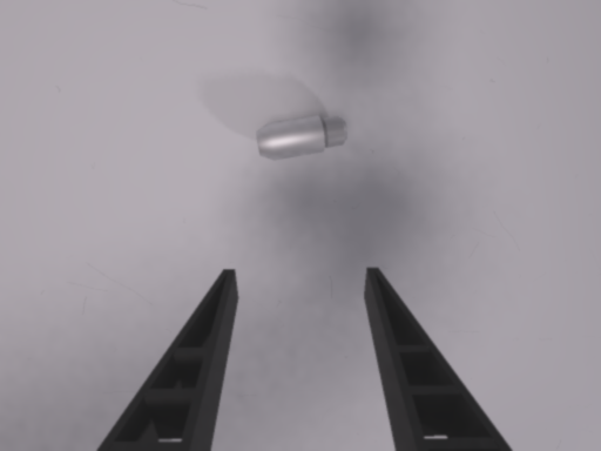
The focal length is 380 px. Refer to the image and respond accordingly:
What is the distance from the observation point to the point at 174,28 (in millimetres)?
183

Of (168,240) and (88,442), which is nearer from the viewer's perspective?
(168,240)

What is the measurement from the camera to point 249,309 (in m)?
0.266

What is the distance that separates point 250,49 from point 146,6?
5.1 centimetres

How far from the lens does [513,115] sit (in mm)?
239

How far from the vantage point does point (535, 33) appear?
21.8 cm

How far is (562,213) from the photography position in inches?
11.13

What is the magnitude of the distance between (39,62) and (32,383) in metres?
0.209

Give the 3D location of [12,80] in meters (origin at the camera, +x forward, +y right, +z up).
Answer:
(0.180, -0.136, 0.069)

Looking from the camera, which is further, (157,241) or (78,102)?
(157,241)

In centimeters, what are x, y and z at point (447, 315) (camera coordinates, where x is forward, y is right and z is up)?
(30.7, 11.9, -7.3)

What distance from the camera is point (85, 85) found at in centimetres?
18.6

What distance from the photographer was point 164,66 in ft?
0.622

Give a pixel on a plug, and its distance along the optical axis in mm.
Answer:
[301, 136], 199 mm

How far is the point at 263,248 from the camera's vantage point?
247mm

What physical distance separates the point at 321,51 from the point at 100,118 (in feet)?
0.391

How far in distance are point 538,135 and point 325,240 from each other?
0.508 feet
